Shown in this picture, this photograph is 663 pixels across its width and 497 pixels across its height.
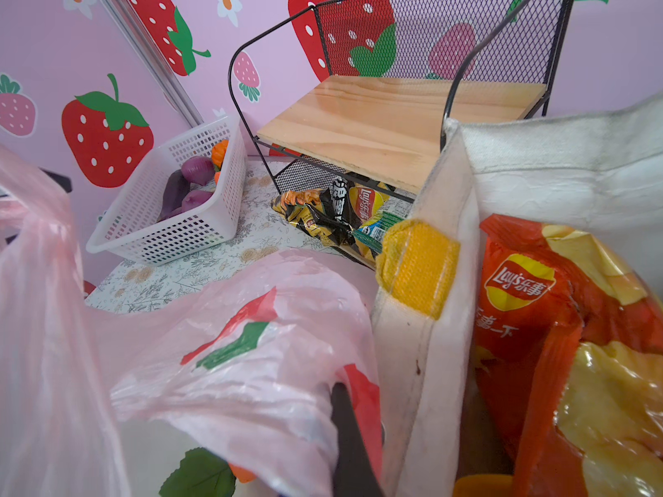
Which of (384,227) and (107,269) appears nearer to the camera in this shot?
(384,227)

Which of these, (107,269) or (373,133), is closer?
(373,133)

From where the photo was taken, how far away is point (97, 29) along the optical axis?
0.565 metres

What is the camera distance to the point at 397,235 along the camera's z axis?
4.82 inches

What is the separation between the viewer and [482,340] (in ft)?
0.637

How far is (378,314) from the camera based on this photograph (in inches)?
4.27

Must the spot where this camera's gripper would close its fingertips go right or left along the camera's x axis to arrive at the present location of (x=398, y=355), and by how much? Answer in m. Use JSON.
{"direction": "right", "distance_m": 0.027}

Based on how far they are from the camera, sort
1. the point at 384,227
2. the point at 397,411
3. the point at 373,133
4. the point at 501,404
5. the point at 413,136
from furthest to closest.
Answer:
the point at 384,227
the point at 373,133
the point at 413,136
the point at 501,404
the point at 397,411

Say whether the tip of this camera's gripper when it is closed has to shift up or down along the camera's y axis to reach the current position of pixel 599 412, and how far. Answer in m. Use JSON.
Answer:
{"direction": "down", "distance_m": 0.018}

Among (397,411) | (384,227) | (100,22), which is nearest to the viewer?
(397,411)

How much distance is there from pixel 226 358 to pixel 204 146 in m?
0.712

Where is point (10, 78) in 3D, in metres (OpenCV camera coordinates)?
(-0.567, -0.281, 0.483)

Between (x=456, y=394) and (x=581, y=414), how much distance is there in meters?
0.058

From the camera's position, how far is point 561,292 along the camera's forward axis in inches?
6.17

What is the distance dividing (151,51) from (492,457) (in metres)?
0.887

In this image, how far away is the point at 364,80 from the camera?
365 mm

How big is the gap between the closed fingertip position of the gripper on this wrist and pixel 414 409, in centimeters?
3.5

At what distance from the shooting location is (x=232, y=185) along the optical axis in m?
0.522

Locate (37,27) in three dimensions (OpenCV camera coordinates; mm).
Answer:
(-537, -378, 499)

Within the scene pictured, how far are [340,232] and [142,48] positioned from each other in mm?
656

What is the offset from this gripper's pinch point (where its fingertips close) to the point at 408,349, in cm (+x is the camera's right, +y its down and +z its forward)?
(3.1, -1.2, 1.5)

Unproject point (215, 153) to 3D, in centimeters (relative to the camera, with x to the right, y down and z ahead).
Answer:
(-27.3, -21.1, 65.1)

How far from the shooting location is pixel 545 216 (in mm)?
158

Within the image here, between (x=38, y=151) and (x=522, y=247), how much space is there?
0.784 metres

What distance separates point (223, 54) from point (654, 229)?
26.83 inches

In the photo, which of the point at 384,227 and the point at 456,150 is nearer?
the point at 456,150

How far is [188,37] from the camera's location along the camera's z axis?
57.6cm
